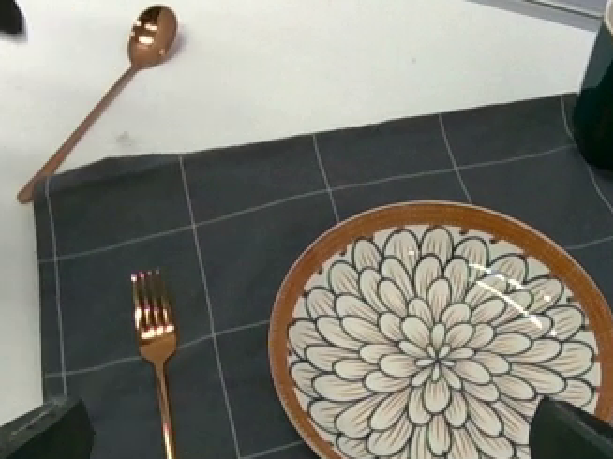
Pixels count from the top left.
How far does the camera sit from the plate at (447, 353)? Tell me briefly.
Answer:
45.0 centimetres from the camera.
Which object, the fork at (167, 433) or pixel (357, 135), has more distance to the camera? Tell me briefly.
Answer:
Pixel (357, 135), by depth.
Between pixel (490, 418) and pixel (379, 120), which is nearer the lens? Answer in a sentence.
Answer:
That's pixel (490, 418).
Quick one: depth of the copper spoon at (152, 40)? Tell me briefly.
Answer:
Estimated at 61.4 centimetres.
Pixel (269, 214) is how far from the camera? Answer in a sentence.
Answer:
Pixel (269, 214) sits about 51.8 centimetres away.
Determine the distance from the copper spoon at (152, 40) to the fork at (167, 433). Answer in a sentence.
Answer:
I'd say 33.4 centimetres.
Tell me how far into the scene pixel (552, 433) sits, measured from the camera. Tell me briefly.
Answer:
About 13.0 centimetres.
how far apart the plate at (447, 353) and pixel (490, 418)
Tell me briefly.
Answer:
Around 4.8 centimetres, point to point.
